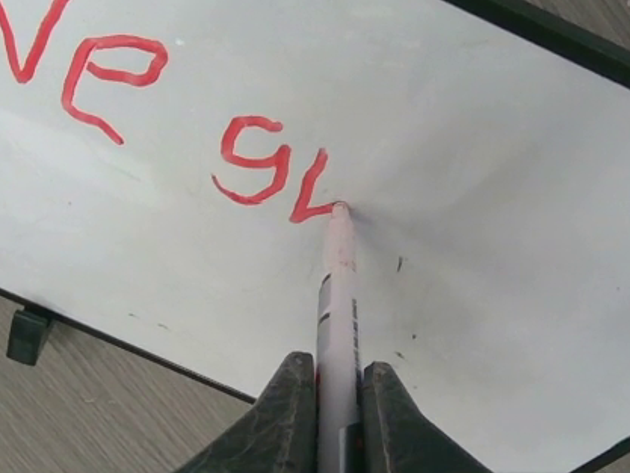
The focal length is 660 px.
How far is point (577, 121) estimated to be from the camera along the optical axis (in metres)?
0.145

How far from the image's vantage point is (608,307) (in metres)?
0.180

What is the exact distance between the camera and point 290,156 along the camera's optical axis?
7.01 inches

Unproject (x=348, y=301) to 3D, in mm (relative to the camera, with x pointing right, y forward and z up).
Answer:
(8, 155, -16)

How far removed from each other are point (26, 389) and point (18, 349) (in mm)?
34

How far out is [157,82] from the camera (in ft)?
0.581

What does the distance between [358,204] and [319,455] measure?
0.087m

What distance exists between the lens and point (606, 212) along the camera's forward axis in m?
0.158

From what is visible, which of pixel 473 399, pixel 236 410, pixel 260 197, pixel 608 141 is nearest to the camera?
pixel 608 141

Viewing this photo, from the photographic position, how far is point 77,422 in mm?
323

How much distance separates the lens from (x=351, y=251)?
169 mm

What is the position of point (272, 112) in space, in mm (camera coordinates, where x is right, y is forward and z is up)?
(-10, 170, 31)

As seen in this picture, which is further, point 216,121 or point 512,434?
point 512,434

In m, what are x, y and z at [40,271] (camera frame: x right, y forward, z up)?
(-0.106, 0.260, -0.014)

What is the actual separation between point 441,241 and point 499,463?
0.131m

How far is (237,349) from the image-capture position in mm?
255

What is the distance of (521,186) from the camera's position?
0.529 ft

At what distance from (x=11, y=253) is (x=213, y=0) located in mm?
152

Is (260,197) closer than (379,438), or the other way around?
(379,438)

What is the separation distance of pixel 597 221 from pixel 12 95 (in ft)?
0.547

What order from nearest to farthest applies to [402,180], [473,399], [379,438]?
[379,438]
[402,180]
[473,399]

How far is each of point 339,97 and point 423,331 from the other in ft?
0.289

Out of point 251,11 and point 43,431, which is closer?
point 251,11
